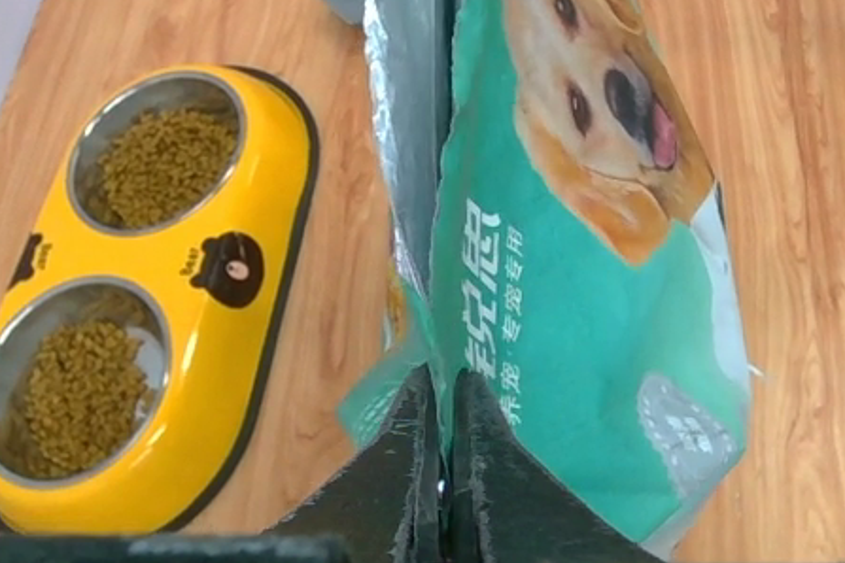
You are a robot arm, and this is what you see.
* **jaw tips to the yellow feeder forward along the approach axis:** 0.251 m
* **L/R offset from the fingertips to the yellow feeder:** left 0.169 m
